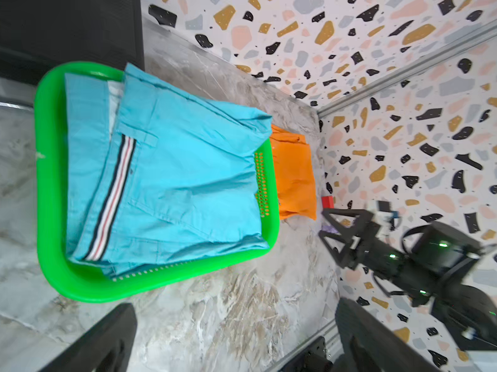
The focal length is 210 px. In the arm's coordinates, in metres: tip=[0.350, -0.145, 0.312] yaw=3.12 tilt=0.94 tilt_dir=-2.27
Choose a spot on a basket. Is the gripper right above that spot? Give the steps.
Basket: pixel (79, 282)
Going straight down, the gripper lands at: (124, 263)
Error right in the picture ≈ -0.043 m
Error up in the picture ≈ -0.015 m
Picture right, in the arm's axes = (cos(yaw), sin(yaw)) = (cos(3.12), sin(3.12)) = (-1.000, 0.022)
Picture up, in the arm's axes = (-sin(yaw), cos(yaw)) = (-0.022, -1.000)
Move = error right · picture right + error up · picture up = -0.043 · (-1.000, 0.022) + (-0.015) · (-0.022, -1.000) = (0.043, 0.014) m
Target = tip + move = (0.350, -0.145) + (0.043, 0.014) = (0.393, -0.131) m
Distance to move = √(0.043² + 0.014²) = 0.045 m
Lined up (within 0.02 m)? 0.045 ≥ 0.02, so no
